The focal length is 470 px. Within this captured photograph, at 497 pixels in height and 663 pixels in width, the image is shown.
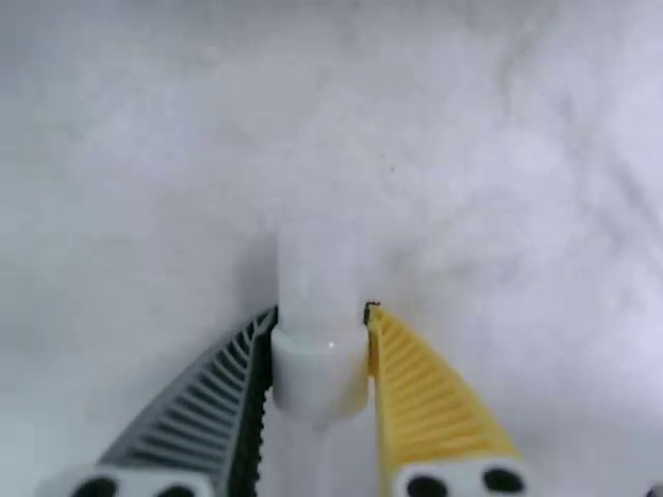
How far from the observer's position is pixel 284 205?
0.13m

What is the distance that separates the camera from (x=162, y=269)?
129mm

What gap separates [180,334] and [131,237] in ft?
0.10

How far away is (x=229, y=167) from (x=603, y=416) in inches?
5.68

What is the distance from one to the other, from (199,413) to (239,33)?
0.09 meters

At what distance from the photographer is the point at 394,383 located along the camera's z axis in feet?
0.34

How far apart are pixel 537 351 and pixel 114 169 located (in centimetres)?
13.5

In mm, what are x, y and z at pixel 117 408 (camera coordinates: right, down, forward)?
(-63, 47, 138)

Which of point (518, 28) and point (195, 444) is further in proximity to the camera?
point (518, 28)

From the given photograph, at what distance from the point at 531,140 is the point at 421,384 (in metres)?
0.08

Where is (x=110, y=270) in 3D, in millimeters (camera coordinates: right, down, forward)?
(-60, 6, 127)

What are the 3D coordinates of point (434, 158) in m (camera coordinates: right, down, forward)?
(0.028, -0.026, 0.131)

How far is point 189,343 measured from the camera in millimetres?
136

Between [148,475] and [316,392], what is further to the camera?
[316,392]

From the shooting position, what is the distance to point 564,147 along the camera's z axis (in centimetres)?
13.4

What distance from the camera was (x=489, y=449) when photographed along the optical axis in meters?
0.08

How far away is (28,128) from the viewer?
118 mm

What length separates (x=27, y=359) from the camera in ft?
0.43

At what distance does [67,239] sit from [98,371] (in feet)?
0.13

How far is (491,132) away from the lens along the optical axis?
5.15 inches

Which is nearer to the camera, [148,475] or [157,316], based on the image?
[148,475]
